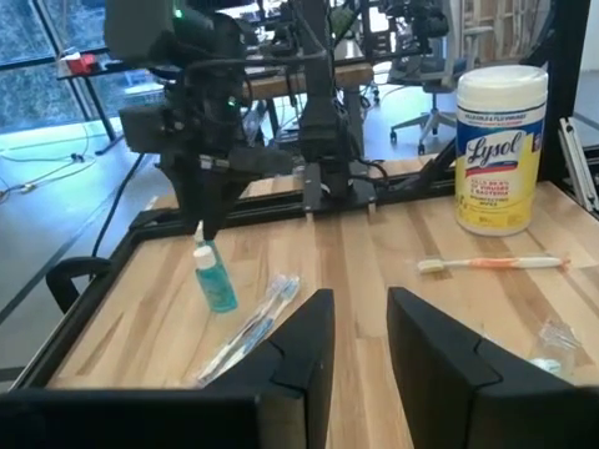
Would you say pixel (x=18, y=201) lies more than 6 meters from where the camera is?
nope

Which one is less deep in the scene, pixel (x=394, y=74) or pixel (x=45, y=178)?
Closer: pixel (x=394, y=74)

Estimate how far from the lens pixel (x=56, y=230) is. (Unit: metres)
Close to 2.96 meters.

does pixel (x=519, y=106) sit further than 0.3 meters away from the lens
yep

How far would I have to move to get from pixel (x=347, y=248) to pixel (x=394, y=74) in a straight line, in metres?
Just about 2.80 meters.

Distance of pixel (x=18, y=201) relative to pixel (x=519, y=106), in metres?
Just about 4.12 meters.

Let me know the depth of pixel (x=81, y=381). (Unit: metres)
It's about 0.47 meters away.

